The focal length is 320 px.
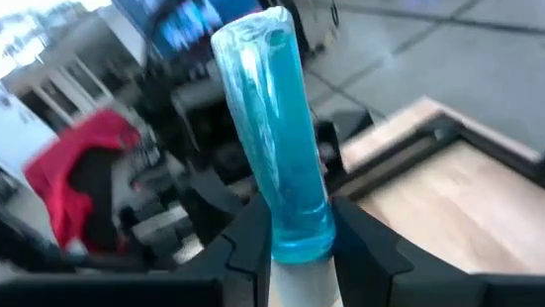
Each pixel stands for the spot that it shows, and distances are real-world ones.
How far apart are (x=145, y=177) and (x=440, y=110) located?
0.83 metres

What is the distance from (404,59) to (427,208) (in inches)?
99.96

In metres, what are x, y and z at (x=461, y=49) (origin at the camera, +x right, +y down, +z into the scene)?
(1.413, -0.780, 2.386)

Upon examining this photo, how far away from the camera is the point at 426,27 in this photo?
9.675 feet

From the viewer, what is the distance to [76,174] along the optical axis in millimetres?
1411

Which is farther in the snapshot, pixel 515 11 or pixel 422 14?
pixel 422 14

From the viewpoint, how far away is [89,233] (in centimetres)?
141.2

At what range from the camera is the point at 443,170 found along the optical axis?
0.54 metres

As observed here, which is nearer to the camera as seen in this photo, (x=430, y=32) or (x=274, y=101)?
(x=274, y=101)

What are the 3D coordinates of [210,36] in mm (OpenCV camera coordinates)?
(-198, -372, 1015)

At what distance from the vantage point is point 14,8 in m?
3.88

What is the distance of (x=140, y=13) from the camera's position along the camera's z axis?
1156 millimetres

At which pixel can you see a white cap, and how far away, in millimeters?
(308, 286), 98 millimeters

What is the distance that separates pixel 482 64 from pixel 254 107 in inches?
99.91

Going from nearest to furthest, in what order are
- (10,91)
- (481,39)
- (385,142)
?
(385,142) < (481,39) < (10,91)

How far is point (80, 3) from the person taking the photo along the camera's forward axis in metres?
4.29

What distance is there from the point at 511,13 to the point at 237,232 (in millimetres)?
3099

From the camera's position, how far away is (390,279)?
0.06 m
